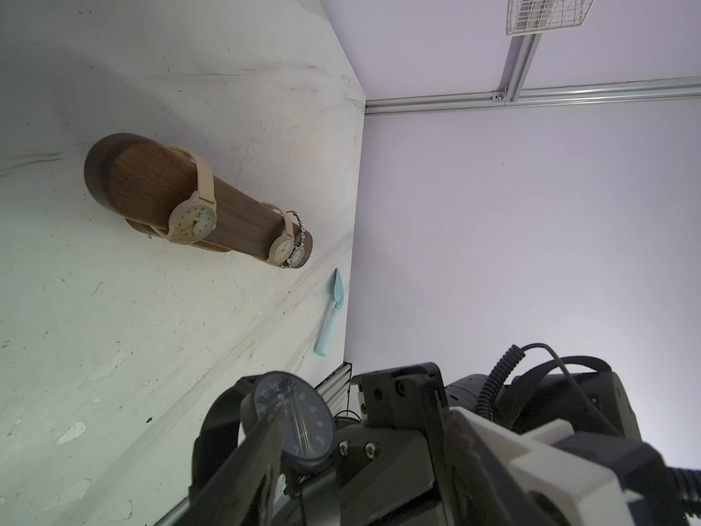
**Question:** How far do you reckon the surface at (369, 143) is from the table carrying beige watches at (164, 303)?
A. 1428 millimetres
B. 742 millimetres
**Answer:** B

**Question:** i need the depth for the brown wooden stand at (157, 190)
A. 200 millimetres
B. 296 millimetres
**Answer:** A

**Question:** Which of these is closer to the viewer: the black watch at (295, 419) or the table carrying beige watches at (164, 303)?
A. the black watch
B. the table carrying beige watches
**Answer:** A

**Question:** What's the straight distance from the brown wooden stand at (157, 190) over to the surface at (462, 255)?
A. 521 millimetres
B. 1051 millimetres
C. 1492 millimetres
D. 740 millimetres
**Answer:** D

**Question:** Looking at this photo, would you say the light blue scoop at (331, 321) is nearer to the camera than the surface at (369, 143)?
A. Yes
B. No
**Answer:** A

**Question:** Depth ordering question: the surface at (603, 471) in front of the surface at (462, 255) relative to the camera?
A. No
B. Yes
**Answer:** B

